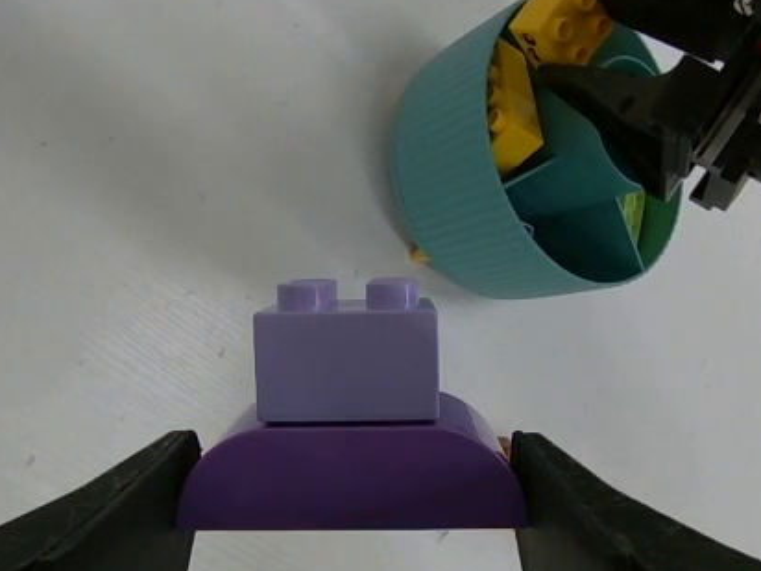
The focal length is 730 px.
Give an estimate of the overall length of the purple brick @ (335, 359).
Around 3.1 cm, longest side.
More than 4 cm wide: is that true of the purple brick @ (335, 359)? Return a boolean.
false
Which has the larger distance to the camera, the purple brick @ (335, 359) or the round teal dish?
The farther one is the round teal dish.
